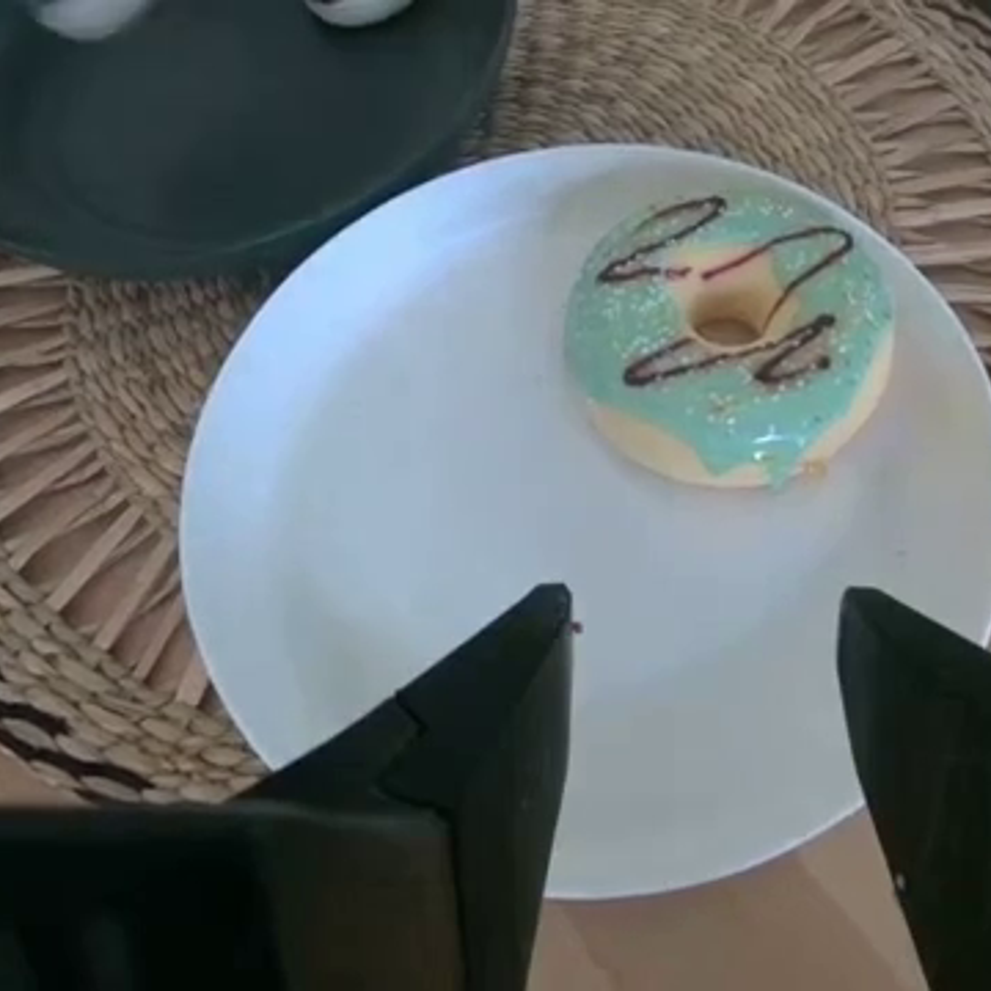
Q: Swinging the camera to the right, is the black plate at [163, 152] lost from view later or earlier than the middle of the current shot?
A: Earlier
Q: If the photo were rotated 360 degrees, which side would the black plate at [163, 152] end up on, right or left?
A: Left
